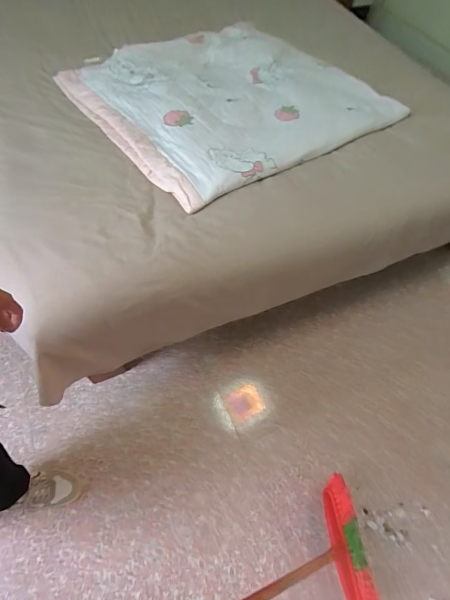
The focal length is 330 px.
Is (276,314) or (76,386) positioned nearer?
(76,386)

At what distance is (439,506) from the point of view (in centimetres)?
101.3

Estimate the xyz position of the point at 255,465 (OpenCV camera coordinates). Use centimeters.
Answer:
(9.6, 51.8, 102.0)

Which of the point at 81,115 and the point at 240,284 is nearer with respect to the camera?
the point at 240,284

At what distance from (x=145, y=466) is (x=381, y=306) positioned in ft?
3.556

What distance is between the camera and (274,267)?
34.02 inches

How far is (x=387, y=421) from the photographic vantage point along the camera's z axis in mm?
1112

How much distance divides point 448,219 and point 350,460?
2.704 ft

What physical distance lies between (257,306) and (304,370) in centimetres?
40.8

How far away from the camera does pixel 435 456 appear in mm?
1077

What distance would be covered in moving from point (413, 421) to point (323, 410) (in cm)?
30.8

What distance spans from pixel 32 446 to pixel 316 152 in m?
1.283

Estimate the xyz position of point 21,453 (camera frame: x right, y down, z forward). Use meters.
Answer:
(-0.618, 0.467, 0.992)

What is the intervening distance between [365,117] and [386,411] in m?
1.013

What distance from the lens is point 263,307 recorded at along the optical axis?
37.95 inches

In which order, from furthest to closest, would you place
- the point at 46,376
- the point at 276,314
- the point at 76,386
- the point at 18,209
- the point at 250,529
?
the point at 276,314, the point at 76,386, the point at 250,529, the point at 18,209, the point at 46,376

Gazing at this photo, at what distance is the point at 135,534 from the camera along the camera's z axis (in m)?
0.923

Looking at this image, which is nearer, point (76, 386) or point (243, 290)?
point (243, 290)

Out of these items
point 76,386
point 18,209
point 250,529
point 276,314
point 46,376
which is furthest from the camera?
point 276,314

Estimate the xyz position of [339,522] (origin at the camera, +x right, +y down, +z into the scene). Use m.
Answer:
(0.303, 0.587, 0.860)

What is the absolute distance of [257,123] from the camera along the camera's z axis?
1.069 metres

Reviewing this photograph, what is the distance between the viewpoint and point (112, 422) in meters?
1.048

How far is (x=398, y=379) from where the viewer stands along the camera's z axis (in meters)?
1.189
